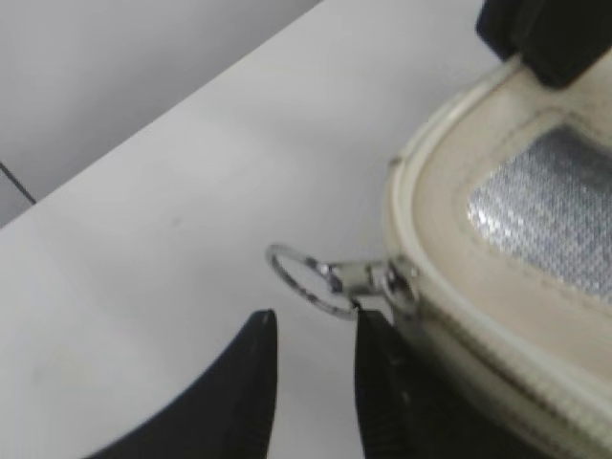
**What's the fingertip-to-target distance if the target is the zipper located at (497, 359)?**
Distance is 2.0 in.

